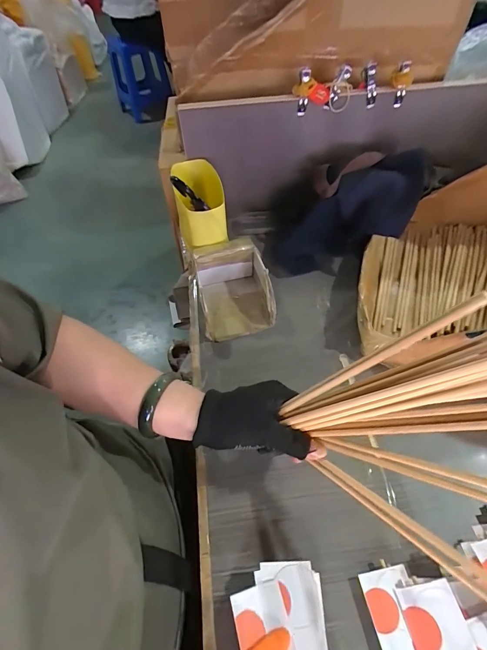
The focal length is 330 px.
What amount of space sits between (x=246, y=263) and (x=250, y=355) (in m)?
0.155

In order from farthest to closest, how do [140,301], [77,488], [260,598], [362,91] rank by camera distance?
[140,301], [362,91], [260,598], [77,488]

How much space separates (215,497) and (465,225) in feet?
1.950

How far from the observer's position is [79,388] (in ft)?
1.101

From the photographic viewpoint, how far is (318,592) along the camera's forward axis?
11.25 inches

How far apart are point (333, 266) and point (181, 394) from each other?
0.363 meters

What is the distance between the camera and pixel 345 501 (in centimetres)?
35.3

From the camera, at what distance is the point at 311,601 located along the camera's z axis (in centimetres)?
28.2

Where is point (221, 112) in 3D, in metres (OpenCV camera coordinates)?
(-0.034, -0.332, 0.518)

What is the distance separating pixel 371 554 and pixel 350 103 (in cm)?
61.7

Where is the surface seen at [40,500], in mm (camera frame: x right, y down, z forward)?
(-128, 110, 209)

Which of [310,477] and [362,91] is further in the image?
[362,91]

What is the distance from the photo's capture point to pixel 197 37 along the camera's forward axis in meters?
0.802

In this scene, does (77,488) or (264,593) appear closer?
(77,488)

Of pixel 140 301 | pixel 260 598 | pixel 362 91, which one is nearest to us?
pixel 260 598

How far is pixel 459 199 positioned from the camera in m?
0.540

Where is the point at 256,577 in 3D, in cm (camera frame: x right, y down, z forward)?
(1.2, 22.1, 29.1)

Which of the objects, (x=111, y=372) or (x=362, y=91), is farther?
(x=362, y=91)

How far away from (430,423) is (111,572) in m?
0.266

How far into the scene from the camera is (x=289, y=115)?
0.534m

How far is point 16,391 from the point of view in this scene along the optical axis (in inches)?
9.45

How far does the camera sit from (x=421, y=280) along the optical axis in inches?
20.57

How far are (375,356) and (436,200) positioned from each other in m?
0.417
